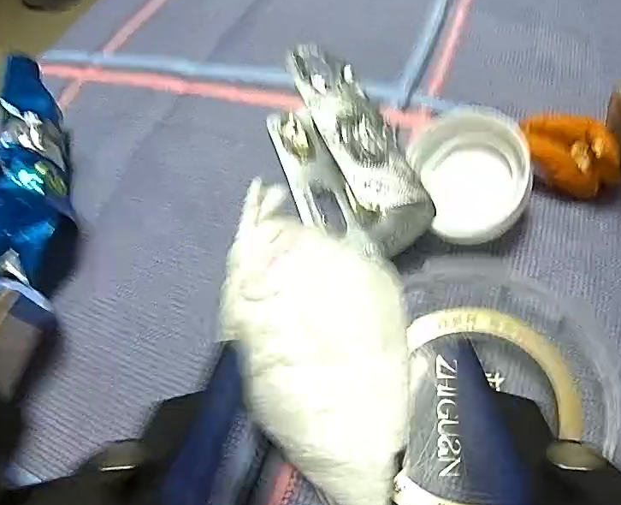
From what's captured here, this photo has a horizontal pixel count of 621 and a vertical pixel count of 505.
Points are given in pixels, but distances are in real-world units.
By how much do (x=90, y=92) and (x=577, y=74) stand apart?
0.218 metres

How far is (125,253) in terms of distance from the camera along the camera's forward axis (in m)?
0.171

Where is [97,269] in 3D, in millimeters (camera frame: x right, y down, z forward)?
(-73, 6, 170)

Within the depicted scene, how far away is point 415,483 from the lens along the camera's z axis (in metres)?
0.120

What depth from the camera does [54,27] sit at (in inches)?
69.42

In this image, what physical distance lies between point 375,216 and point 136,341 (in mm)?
81

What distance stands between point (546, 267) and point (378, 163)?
61 mm

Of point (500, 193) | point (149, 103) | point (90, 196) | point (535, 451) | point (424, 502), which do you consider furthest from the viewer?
point (149, 103)

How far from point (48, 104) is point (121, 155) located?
38 millimetres

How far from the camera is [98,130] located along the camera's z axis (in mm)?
207

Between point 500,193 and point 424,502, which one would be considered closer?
point 424,502

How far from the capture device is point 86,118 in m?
0.213

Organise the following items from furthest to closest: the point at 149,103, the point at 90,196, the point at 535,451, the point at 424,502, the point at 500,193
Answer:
the point at 149,103 > the point at 90,196 > the point at 500,193 > the point at 424,502 > the point at 535,451

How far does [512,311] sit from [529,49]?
0.128m

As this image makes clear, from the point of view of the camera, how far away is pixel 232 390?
0.108 metres

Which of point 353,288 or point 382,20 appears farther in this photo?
point 382,20

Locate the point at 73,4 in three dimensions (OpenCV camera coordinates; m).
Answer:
(-1.000, -1.004, 1.849)

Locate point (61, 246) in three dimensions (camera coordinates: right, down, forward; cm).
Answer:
(-9.1, -0.2, 17.7)

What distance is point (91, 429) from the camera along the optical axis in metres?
0.140

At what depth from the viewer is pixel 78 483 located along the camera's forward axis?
0.239 feet

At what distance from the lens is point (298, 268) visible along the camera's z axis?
123mm

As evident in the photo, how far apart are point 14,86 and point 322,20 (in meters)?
0.140
